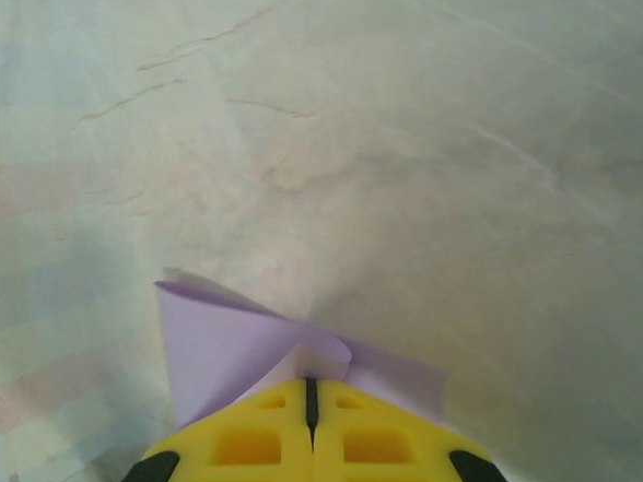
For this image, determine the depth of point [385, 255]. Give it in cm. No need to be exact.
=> About 9 centimetres
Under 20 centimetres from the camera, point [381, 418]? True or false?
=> True
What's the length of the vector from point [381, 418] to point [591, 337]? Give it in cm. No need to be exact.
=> About 4 centimetres
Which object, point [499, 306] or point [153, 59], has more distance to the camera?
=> Point [153, 59]
